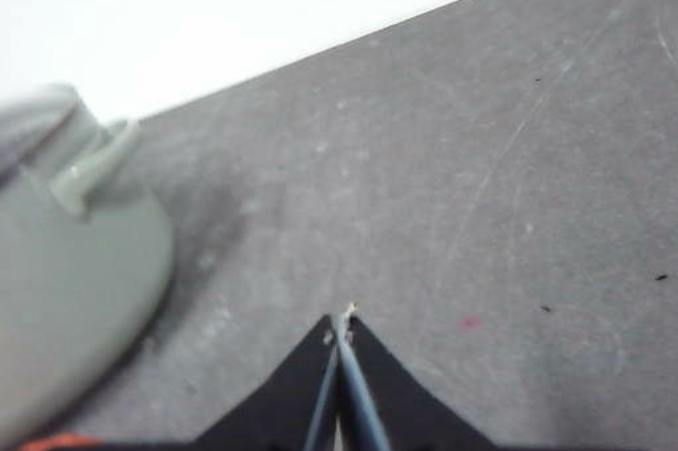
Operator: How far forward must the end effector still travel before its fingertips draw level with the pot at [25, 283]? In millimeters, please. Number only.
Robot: 161
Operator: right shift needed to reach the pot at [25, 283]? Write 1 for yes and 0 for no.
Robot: 0
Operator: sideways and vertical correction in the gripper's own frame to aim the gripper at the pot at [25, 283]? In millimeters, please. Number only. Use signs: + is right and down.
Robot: (-161, 73)
